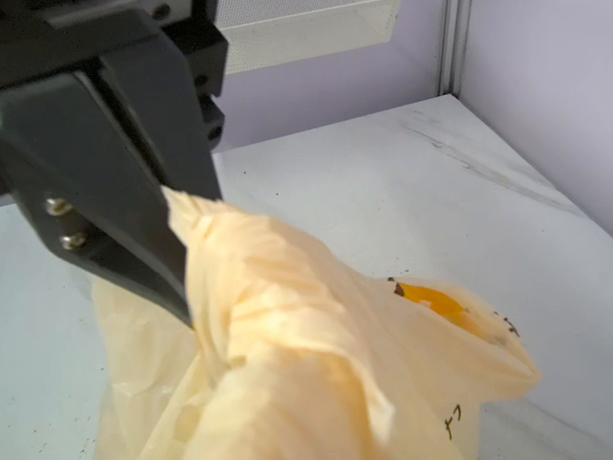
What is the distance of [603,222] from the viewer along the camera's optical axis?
43.9 cm

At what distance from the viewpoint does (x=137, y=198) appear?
0.351ft

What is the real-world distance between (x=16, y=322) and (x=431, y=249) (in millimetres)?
417

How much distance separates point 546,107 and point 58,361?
0.580 metres

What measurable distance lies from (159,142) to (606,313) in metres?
0.402

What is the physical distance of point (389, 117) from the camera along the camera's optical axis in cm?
63.5

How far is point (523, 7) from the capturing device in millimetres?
495

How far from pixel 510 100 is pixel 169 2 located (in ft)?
1.778

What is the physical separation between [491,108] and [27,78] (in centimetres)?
61.5

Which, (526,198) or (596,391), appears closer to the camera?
(596,391)

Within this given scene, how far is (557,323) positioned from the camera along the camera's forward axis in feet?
1.159

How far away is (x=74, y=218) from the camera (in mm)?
131

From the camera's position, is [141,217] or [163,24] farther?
[163,24]

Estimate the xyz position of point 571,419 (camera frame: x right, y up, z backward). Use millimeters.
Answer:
(203, -135, -297)

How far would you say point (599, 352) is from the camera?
12.93 inches

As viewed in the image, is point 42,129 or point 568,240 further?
point 568,240

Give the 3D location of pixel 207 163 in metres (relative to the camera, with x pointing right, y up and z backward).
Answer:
(-0.025, 0.016, -0.116)

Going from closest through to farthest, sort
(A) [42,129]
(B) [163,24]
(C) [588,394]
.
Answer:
(A) [42,129], (B) [163,24], (C) [588,394]

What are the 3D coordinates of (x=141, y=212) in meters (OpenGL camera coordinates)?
(-0.038, 0.004, -0.107)

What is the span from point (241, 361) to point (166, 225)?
0.045 m

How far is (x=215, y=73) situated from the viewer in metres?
0.157

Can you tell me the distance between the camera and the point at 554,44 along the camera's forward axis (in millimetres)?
459

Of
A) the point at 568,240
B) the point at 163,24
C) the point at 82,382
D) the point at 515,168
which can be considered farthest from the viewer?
the point at 515,168
